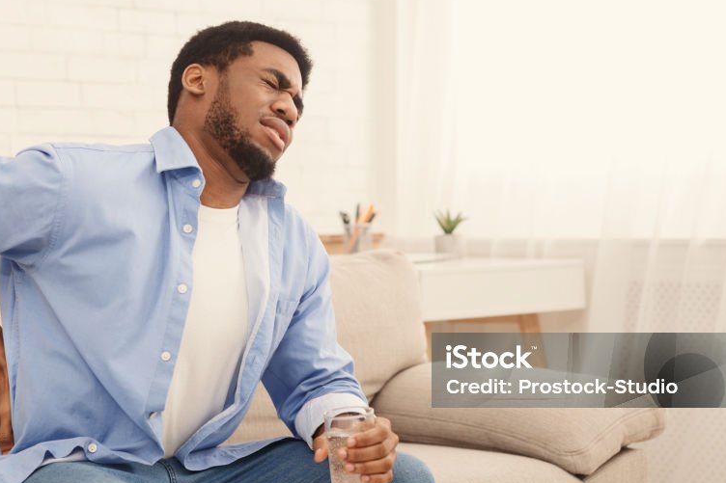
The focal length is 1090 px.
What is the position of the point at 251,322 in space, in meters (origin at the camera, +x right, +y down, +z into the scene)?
(-0.17, 0.13, 1.69)

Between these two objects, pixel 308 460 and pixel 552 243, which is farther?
pixel 552 243

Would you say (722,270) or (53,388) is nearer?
(53,388)

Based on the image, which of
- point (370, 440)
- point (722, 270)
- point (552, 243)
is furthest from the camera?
point (552, 243)

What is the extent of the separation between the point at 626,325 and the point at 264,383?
5.13ft

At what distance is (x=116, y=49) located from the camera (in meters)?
3.54

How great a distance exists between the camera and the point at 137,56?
3575 millimetres

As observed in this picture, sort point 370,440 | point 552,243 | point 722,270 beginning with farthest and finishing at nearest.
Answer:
point 552,243 > point 722,270 > point 370,440

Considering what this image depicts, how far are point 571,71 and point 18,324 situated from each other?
2175 millimetres

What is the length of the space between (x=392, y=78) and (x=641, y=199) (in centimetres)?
129

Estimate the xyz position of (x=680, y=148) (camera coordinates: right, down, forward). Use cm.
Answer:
(85, -25, 295)

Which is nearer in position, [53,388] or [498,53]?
[53,388]

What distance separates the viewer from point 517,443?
218 centimetres

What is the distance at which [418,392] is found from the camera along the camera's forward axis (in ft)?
7.67

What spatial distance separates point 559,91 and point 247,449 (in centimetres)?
198

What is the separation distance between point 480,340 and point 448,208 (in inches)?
20.1

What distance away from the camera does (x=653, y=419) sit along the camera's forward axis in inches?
89.9

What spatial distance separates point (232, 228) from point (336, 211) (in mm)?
2287

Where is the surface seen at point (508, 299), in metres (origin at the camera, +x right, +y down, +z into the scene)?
(0.41, 0.16, 3.10)

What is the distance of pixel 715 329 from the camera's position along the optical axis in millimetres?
2821

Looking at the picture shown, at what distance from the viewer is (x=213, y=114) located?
5.73 ft

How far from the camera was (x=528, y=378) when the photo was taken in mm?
2320

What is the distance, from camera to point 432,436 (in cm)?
229
